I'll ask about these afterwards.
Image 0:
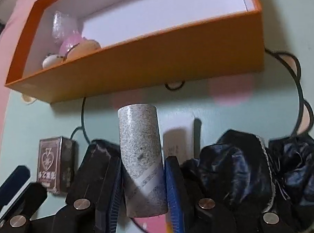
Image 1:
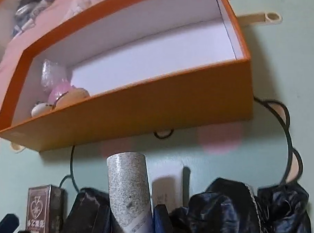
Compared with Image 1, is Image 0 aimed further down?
yes

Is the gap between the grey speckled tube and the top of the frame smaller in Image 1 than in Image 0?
no

